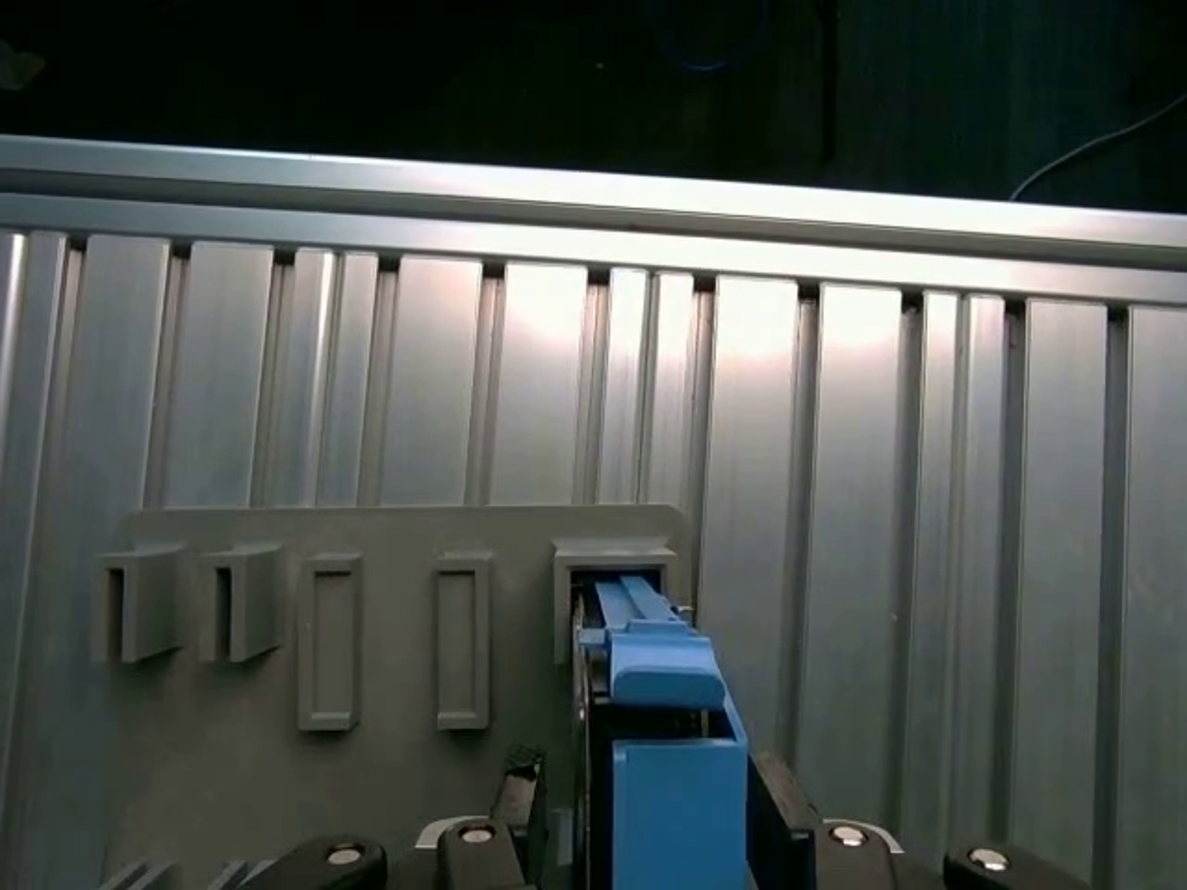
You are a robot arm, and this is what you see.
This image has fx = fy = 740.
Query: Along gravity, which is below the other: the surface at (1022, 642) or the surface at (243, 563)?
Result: the surface at (1022, 642)
